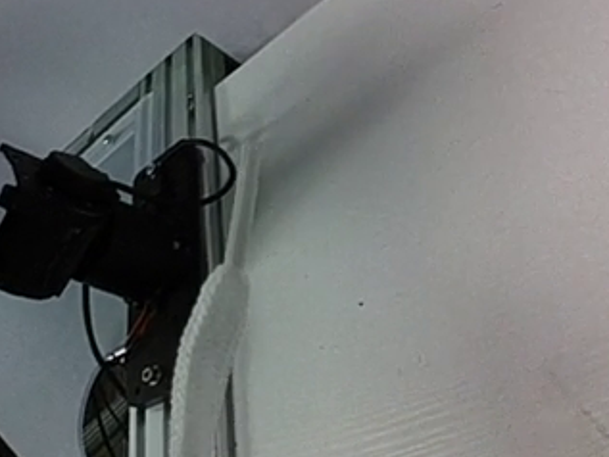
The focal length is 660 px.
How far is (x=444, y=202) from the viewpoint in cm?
34.3

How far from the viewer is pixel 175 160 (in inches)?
19.46

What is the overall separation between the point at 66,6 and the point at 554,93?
378 mm

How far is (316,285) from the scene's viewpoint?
38.7 centimetres

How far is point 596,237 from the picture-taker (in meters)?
0.279

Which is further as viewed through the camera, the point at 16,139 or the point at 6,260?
the point at 16,139

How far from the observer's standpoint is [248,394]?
390 mm

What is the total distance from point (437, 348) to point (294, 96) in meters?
0.223

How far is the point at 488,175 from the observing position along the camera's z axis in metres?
0.331

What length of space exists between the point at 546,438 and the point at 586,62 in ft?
0.593

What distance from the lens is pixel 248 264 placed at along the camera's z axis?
1.419ft

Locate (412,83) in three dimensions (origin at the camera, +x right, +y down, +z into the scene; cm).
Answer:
(6.6, -8.6, 39.0)

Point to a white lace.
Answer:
[208, 367]

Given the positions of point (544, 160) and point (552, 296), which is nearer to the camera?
point (552, 296)

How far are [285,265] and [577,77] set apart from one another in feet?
0.670

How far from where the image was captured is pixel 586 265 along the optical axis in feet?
0.913

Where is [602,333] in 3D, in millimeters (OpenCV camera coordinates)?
(127, 44, 262)

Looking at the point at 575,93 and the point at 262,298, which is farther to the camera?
the point at 262,298
